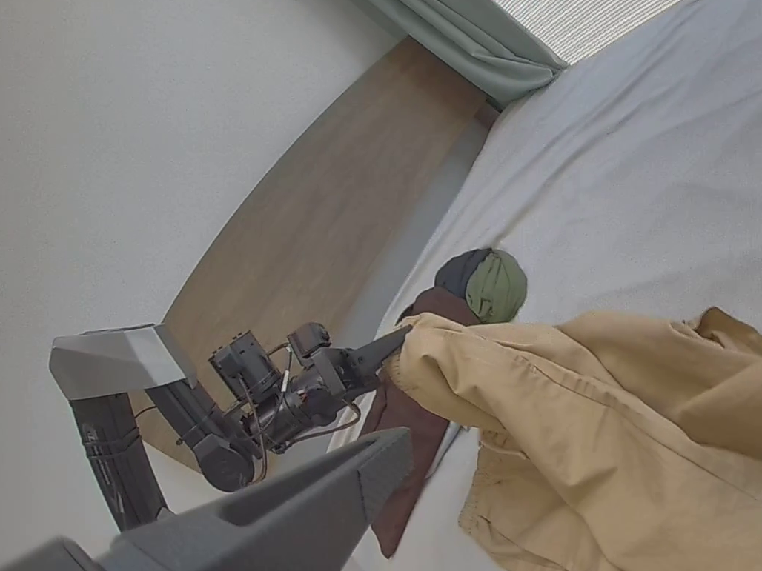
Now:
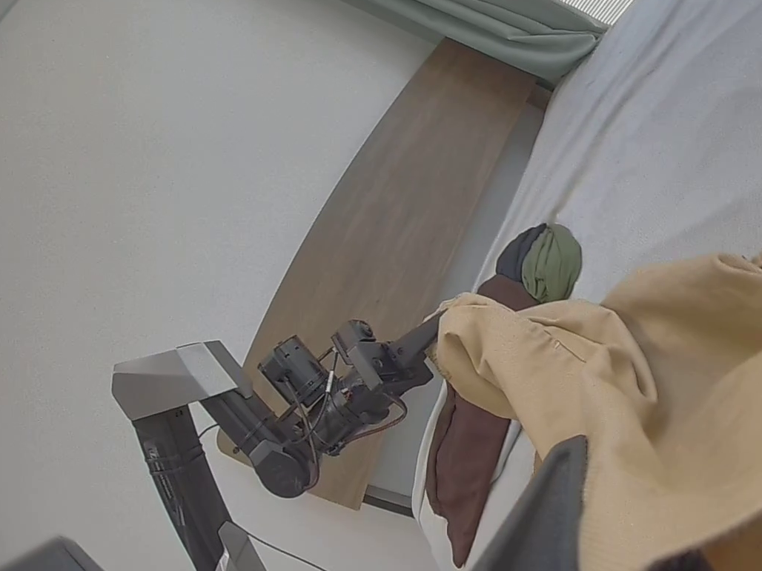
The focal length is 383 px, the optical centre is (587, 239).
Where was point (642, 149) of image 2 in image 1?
[594, 205]
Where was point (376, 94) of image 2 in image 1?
[330, 77]
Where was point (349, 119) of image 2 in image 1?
[299, 97]
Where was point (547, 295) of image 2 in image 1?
[491, 316]
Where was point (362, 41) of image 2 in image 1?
[327, 19]
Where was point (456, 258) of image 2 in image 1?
[383, 258]
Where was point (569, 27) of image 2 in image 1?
[531, 58]
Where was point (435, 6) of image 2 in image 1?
[409, 4]
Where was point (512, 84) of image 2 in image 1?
[463, 97]
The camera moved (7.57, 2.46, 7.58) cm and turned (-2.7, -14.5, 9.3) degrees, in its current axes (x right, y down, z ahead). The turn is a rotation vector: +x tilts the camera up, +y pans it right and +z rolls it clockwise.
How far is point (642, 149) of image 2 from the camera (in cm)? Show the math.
Match in image 1: (594, 205)
Lens distortion: small
Corrected for the turn = (594, 205) rotated by (2.7, 14.5, -9.3) degrees = (686, 176)
Shift in x = 686 − 642 = 44 px
Pixels from centre = 686 − 587 = 99 px
Depth = (focal length × move right − pixels from centre × move ahead) / shift = (383 × 7.57 − 99 × 7.58) / 44 = (2899.31 − 750.42) / 44 = 2148.89 / 44 = 48.8 cm
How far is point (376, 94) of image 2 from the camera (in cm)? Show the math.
Match in image 1: (330, 77)
Lens distortion: too large to triangulate
Depth by eye ≈ 115.7 cm
